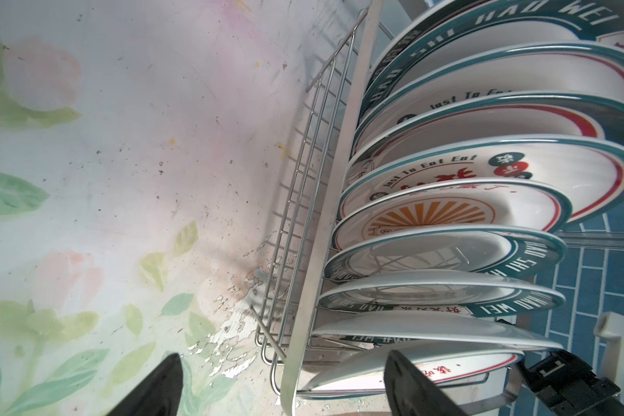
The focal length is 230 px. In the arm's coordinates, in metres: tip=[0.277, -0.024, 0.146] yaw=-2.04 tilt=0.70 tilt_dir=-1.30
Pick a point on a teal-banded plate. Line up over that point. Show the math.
Teal-banded plate: at (500, 23)
Where the gripper would land: (197, 285)
Error right in the picture ~ 0.135 m
Error up in the picture ~ 0.161 m
Picture right, in the arm's axes = (cos(yaw), sin(yaw)) = (cos(-2.04), sin(-2.04)) = (-0.452, -0.892)
Picture up, in the arm's axes = (-sin(yaw), cos(yaw)) = (0.892, -0.452)
Move = error right * picture right + error up * picture up = 0.135 * (-0.452, -0.892) + 0.161 * (0.892, -0.452) = (0.083, -0.193) m
Goal = tip + move = (0.277, -0.024) + (0.083, -0.193) = (0.360, -0.217) m
Length of the move = sqrt(0.083**2 + (-0.193)**2) = 0.210 m
Lined up to begin with (within 0.02 m)? 0.210 >= 0.02, so no
